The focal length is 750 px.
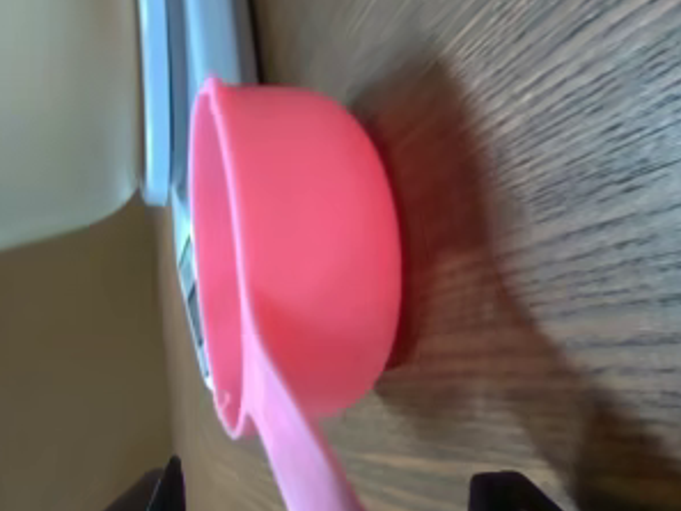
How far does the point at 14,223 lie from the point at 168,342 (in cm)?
64.8

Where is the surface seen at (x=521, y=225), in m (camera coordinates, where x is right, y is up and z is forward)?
(0.025, 0.004, 0.103)

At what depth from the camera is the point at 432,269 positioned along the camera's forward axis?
13.2 centimetres

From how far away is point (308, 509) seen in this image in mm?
97

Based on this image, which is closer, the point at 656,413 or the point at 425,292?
the point at 656,413

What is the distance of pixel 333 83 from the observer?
17.7 centimetres

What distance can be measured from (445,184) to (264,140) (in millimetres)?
32

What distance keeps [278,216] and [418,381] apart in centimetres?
4.4

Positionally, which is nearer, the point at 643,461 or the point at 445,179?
the point at 643,461

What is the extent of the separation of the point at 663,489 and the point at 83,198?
0.797ft

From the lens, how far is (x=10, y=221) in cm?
26.8

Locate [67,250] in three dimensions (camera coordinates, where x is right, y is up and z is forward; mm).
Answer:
(-381, 7, 1036)

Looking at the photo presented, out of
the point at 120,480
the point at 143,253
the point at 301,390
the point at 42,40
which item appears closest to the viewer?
the point at 301,390

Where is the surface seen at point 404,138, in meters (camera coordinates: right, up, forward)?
(0.012, 0.022, 0.139)

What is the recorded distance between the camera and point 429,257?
0.133 meters

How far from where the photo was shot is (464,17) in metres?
0.112

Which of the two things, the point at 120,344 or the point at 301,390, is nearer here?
the point at 301,390

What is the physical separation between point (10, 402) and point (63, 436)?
83 mm

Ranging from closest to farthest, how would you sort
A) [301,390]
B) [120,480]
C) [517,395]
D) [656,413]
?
[656,413]
[517,395]
[301,390]
[120,480]

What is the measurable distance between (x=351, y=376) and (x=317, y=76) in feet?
0.283

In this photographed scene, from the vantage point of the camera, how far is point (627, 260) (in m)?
0.082

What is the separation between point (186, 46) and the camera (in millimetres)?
252

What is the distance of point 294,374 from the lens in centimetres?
12.6
